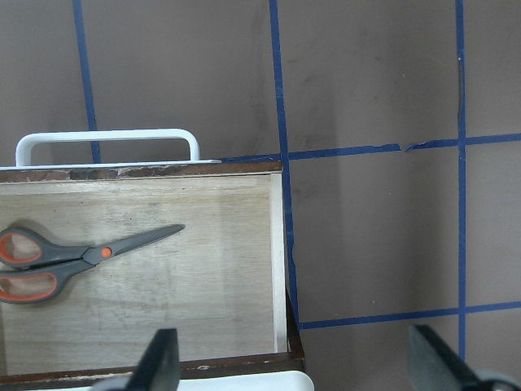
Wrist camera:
- Estimate the straight-line distance from the gripper tips to the handle located at (33, 285).
- 32.5 centimetres
